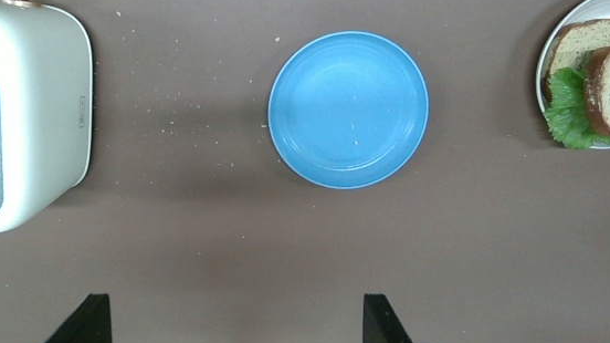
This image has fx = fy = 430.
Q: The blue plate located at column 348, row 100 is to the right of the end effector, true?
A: yes
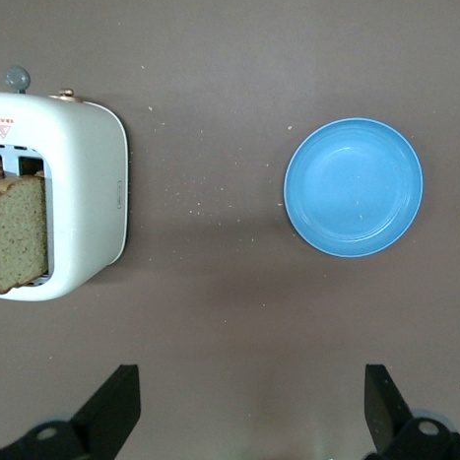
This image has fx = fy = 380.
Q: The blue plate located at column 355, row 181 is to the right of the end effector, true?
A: yes
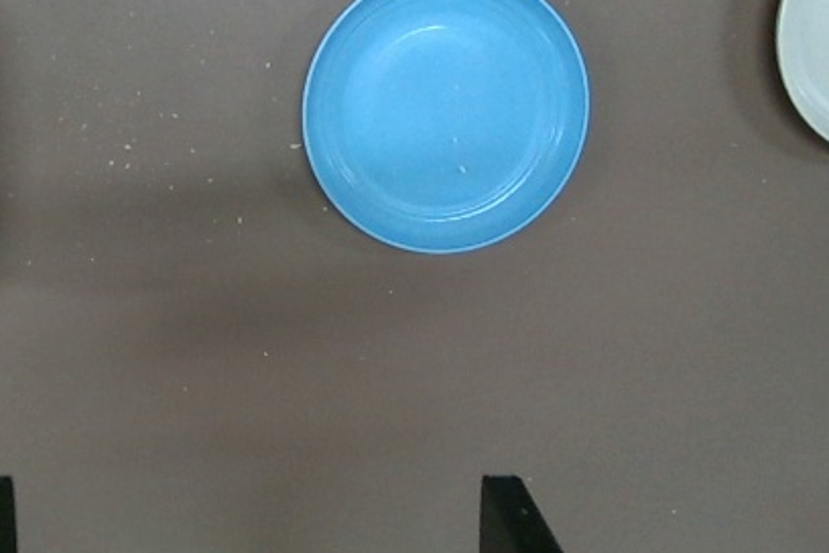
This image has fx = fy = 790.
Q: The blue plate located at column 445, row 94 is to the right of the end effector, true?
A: yes
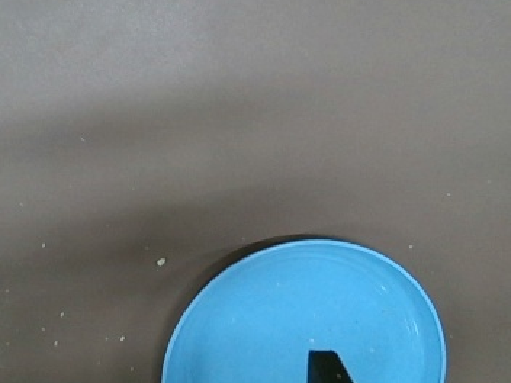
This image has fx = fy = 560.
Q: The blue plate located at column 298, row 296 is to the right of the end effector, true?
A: yes
